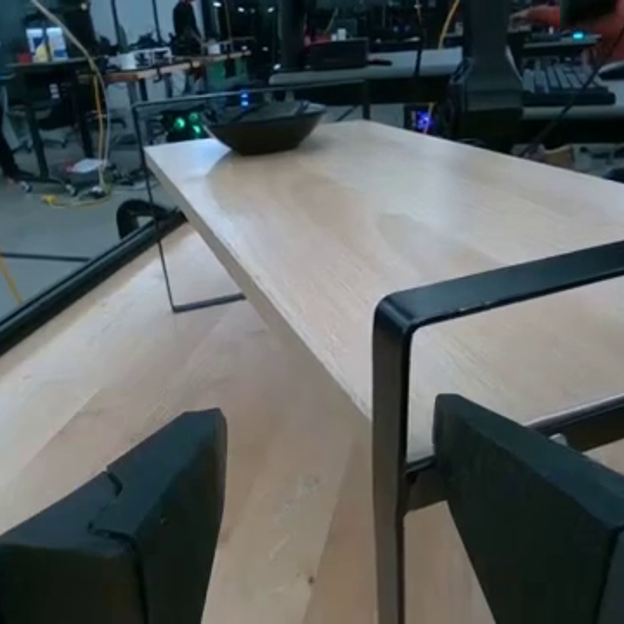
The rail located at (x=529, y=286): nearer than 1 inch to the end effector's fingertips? Nope.
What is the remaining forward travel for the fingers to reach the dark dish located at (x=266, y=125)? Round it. 31 centimeters from the fingertips.
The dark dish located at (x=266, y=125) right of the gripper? Nope.
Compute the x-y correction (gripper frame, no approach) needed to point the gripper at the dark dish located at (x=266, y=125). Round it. Move 2 centimeters to the left and 5 centimeters up.
